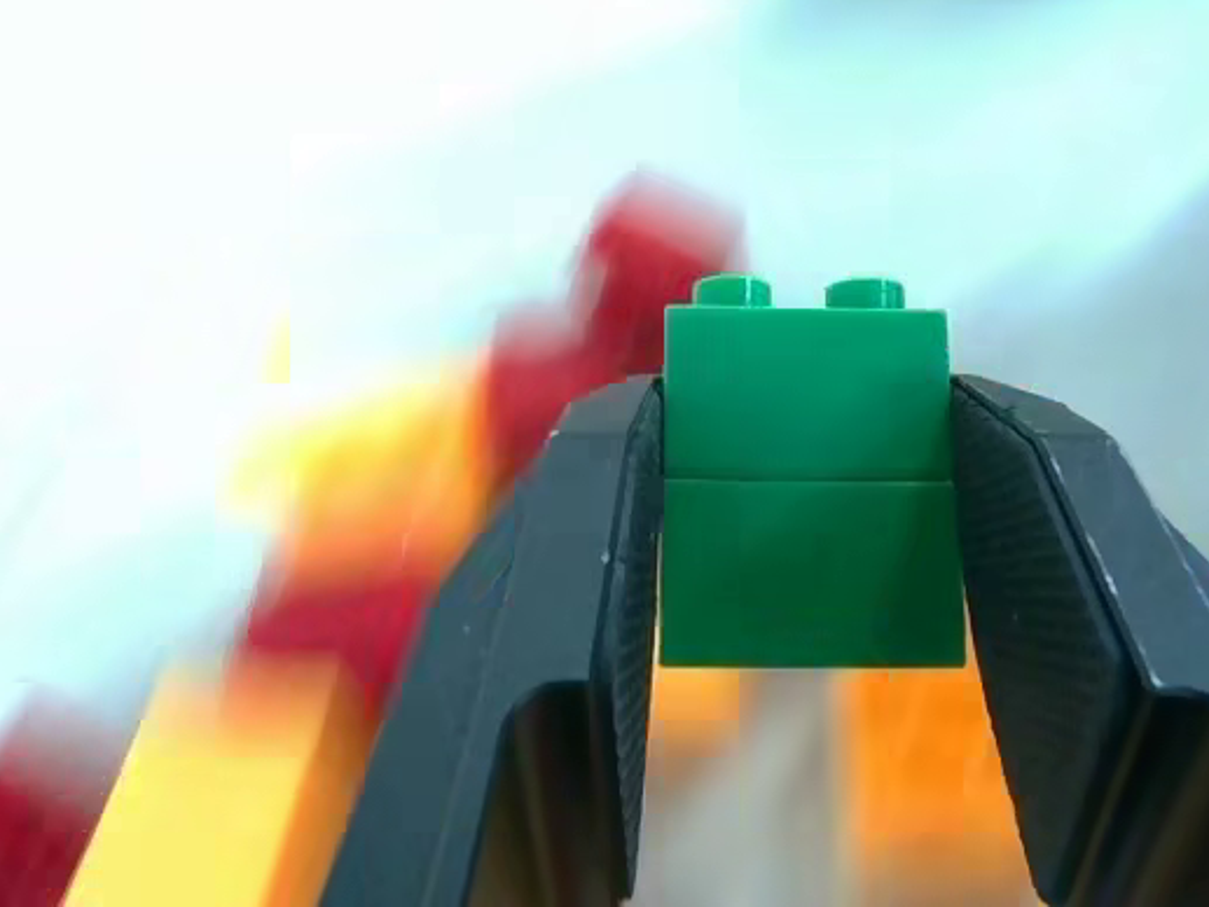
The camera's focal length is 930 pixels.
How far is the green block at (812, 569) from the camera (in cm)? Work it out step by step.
Real size ≈ 1.8 cm
Edge pixels: (812, 665), (813, 483)
Size in pixels = √((813 - 812)² + (665 - 483)²) = 182 px
Depth = focal length · real size / size in pixels = 930 · 1.8 / 182 = 9.2 cm
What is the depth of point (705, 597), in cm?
9.2
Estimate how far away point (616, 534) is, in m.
0.067
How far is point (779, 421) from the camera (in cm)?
9.4
